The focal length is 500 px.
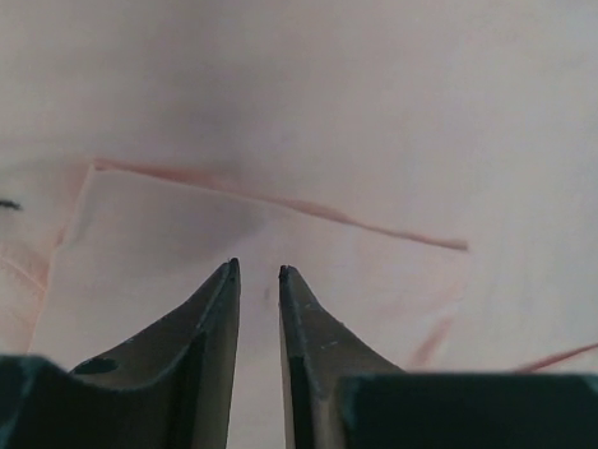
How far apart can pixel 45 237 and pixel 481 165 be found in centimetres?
19.0

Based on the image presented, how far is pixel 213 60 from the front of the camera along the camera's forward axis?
16.6 centimetres

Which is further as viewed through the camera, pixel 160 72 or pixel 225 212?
pixel 225 212

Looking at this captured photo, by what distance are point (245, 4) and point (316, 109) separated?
0.150ft

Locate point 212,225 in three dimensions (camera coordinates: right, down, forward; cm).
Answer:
(-3.2, 0.0, 18.5)

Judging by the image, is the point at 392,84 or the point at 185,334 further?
the point at 392,84

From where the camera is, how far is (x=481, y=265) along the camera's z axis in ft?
0.854

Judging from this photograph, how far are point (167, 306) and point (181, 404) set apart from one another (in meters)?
0.126

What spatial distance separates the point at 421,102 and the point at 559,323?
183 mm

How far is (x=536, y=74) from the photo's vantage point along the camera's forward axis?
0.237m

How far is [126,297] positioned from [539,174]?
0.210 meters

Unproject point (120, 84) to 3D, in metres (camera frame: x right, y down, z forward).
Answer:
(-0.057, -0.044, 0.155)

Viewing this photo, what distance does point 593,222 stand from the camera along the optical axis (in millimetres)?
294

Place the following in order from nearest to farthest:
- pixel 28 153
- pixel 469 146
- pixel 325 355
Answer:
pixel 325 355, pixel 28 153, pixel 469 146

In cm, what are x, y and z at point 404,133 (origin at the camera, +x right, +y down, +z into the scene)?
(4.5, -3.9, 21.2)

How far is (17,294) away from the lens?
0.525 feet

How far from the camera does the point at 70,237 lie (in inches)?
6.41

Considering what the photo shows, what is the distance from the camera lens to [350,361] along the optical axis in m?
0.080

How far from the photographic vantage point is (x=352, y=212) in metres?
0.212

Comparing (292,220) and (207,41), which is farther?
(292,220)

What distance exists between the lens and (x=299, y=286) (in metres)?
0.123

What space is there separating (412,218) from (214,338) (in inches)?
6.07

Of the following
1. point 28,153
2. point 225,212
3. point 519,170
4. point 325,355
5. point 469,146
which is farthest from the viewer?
point 519,170
